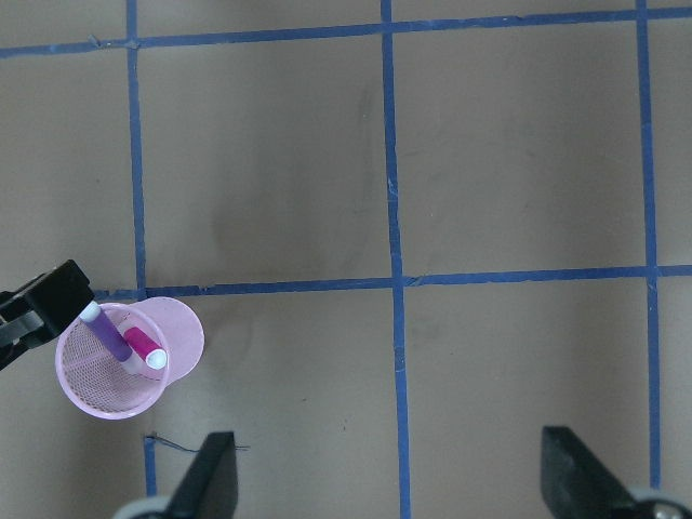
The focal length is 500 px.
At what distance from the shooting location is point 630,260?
47.3 cm

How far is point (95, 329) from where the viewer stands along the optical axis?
0.377 metres

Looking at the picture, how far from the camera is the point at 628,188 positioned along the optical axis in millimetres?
471

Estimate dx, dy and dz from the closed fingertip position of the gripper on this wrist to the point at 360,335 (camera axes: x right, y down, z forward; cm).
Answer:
(0.0, 1.5, 32.3)

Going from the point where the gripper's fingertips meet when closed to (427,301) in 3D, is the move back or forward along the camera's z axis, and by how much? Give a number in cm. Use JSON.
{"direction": "forward", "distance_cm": 32.0}

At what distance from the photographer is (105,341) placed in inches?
15.27

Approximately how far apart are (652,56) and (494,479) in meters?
0.426

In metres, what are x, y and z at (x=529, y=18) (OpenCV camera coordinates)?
(0.169, -0.225, 0.470)

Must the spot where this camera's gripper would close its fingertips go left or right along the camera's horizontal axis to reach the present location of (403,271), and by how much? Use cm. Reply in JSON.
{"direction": "right", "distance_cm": 4.1}

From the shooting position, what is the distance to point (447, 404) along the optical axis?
48.2 cm

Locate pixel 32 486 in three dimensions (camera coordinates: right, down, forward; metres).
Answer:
(-0.314, 0.226, 0.497)

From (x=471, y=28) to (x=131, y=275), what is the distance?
40.1cm

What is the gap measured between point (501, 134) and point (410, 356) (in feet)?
0.744

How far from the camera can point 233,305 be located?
486 mm

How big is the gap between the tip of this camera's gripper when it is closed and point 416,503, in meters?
0.375

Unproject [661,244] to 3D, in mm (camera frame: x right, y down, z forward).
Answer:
(294, -14, 471)

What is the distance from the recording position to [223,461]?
13.1 cm

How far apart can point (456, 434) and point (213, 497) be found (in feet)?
1.314

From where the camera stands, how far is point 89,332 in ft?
1.364

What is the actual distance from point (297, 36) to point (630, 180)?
0.342 metres

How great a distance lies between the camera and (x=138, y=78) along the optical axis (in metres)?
0.483

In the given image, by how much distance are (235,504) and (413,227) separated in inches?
14.17
